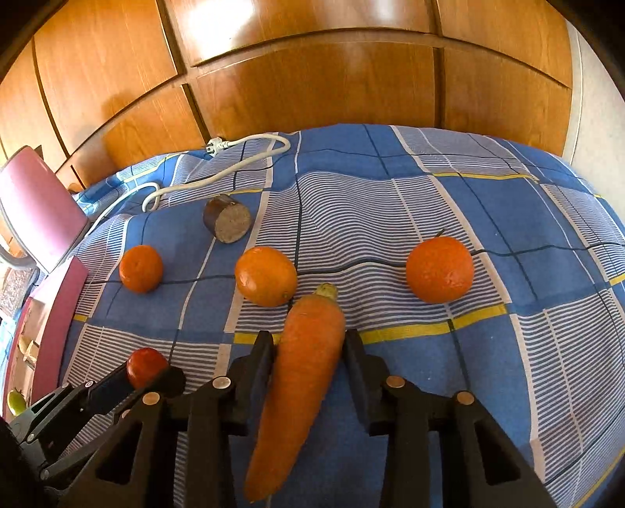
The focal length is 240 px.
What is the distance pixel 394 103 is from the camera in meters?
0.286

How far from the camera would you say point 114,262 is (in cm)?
21.2

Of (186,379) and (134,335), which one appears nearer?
(186,379)

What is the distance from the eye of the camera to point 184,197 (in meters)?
0.246

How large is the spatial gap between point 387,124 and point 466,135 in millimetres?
129

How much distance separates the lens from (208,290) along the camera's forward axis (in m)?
0.161

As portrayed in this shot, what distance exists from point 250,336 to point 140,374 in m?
0.074

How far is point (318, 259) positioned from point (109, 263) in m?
0.246

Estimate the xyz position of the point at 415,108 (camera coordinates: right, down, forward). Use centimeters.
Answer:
(17.1, -25.9, 28.7)

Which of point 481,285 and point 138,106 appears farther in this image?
point 138,106

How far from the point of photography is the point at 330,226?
17.6 cm

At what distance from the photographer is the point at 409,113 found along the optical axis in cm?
29.4

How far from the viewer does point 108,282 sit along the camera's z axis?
19.1 centimetres

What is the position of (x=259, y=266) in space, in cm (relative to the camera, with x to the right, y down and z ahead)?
(-2.6, -0.3, 13.2)

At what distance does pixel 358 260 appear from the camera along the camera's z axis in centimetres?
15.2

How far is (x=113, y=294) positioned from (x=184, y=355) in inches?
4.90

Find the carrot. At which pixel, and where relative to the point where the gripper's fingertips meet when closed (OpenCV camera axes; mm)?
[303, 375], offset (-3, 6, -36)

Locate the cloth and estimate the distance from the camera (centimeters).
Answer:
[488,219], 15.5 centimeters

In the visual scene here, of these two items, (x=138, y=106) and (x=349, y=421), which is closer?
(x=349, y=421)
